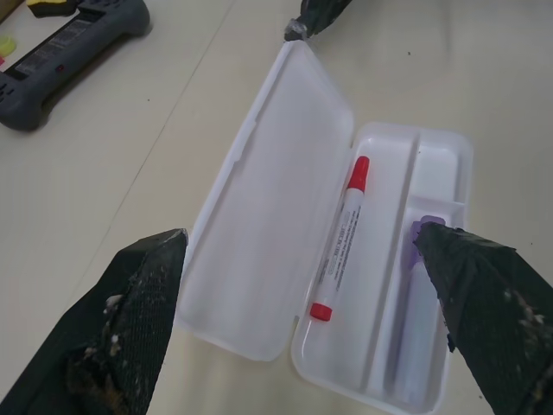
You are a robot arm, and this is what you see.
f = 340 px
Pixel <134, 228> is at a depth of 29.8 cm.
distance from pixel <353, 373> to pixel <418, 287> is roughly 7.1 cm
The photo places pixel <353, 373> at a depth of 21.2 cm.
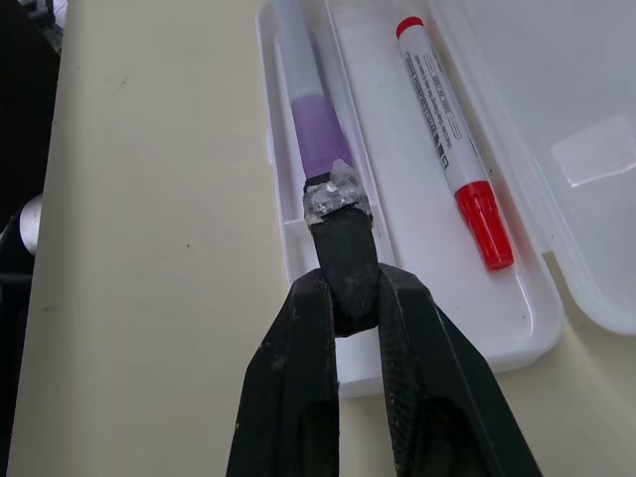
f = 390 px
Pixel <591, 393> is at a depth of 13.3 cm.
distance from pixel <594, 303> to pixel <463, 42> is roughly 12.7 cm
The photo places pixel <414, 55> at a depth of 18.2 cm.
